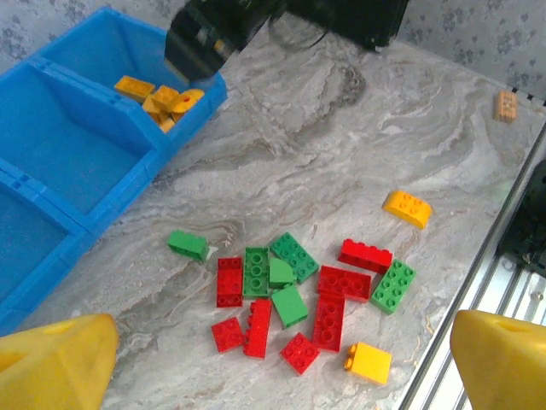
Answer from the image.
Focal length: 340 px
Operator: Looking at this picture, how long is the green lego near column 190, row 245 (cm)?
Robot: 5.3 cm
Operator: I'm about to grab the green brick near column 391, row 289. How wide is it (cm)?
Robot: 3.0 cm
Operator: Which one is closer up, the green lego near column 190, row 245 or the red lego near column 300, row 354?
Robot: The red lego
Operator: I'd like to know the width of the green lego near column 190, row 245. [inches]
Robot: 1.2 in
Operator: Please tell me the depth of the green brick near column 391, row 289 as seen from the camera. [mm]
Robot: 415 mm
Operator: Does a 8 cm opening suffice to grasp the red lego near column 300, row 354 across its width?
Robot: Yes
